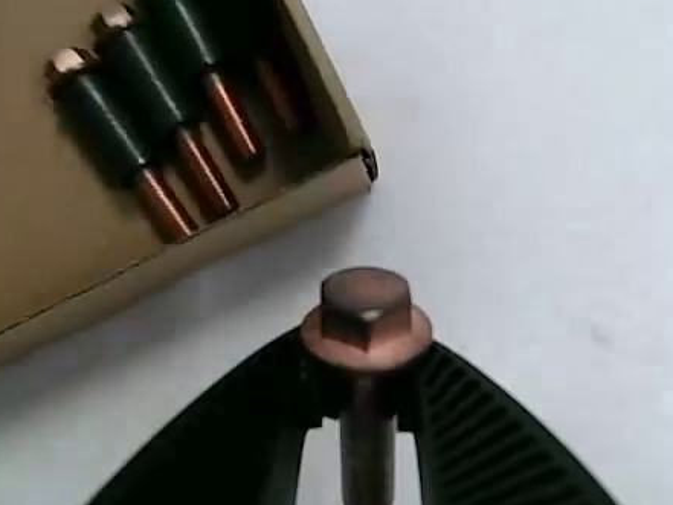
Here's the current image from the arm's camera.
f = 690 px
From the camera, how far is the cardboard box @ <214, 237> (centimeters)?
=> 20.3 centimeters
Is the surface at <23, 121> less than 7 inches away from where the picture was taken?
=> No
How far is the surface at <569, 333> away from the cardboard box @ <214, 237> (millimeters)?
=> 121 millimeters
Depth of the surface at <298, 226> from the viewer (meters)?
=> 0.239 meters
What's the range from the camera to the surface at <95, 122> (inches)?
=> 9.8 inches
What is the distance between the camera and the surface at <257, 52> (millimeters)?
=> 247 millimeters
